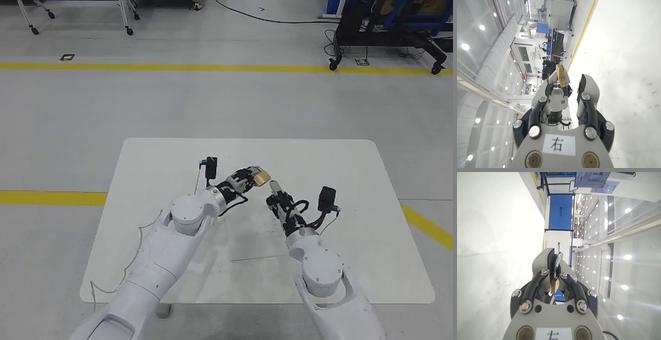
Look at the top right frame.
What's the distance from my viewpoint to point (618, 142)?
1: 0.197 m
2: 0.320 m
1
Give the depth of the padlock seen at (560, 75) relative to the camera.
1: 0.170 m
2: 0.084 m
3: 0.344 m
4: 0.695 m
1
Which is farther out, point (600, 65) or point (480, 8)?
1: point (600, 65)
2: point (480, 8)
2
